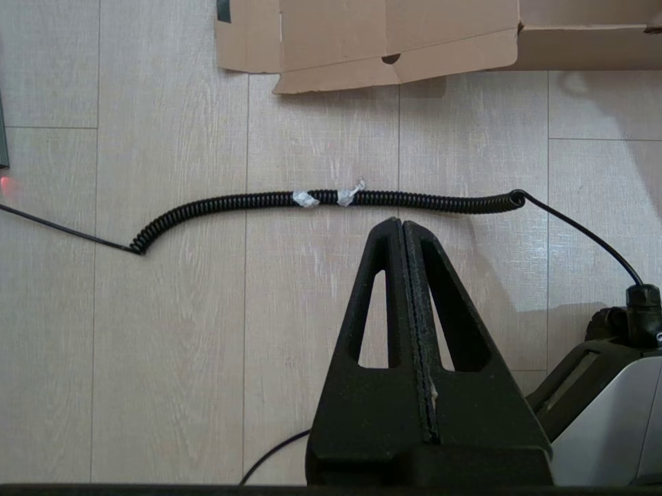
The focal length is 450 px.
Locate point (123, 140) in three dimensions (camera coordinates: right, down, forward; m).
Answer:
(-0.283, -0.147, 0.630)

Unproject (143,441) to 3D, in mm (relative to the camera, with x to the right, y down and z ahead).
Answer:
(-256, 265, 626)

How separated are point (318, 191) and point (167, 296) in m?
0.25

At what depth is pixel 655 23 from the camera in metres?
0.58

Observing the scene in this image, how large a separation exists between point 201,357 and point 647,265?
0.62 m

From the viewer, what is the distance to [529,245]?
59.3cm

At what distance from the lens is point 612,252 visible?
582mm

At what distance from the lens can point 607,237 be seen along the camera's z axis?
586 mm

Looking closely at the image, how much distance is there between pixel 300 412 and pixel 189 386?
155mm

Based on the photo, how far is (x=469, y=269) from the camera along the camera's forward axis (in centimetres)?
59.7

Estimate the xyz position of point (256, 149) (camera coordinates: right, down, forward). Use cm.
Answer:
(-10.0, -13.5, 62.0)

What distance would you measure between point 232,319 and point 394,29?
1.421ft

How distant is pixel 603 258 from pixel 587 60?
0.865ft

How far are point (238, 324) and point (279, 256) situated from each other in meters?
0.11

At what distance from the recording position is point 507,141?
1.960 feet

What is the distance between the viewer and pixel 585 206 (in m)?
0.59

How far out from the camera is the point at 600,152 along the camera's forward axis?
58.8 centimetres

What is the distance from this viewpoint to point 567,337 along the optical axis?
0.59 m
